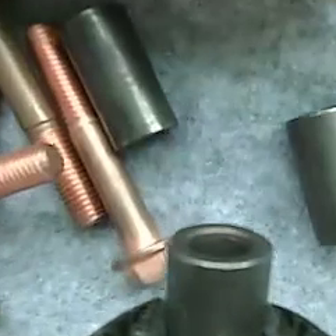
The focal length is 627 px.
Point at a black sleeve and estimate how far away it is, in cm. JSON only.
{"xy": [219, 321], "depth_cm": 10.7}
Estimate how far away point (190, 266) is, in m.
0.10
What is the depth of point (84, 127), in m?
0.16
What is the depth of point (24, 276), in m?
0.18
